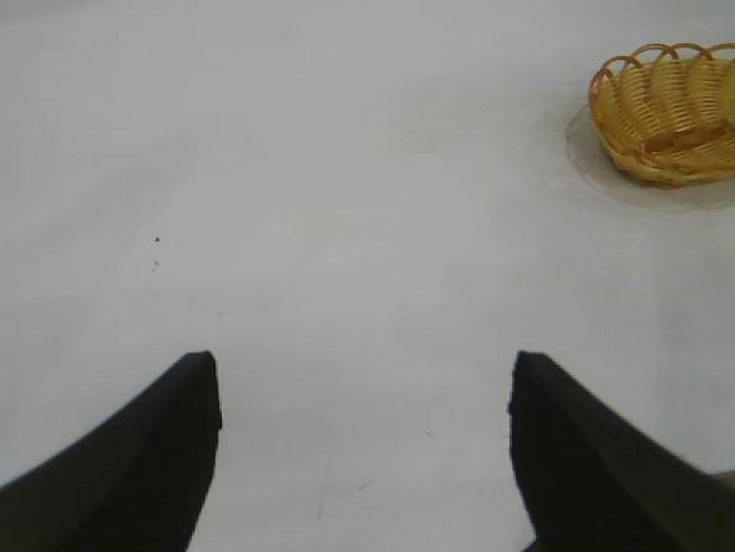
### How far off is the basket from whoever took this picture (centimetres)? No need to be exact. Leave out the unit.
48

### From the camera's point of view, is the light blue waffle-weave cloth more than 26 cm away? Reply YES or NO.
Not in the image.

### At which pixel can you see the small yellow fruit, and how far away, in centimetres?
Not in the image.

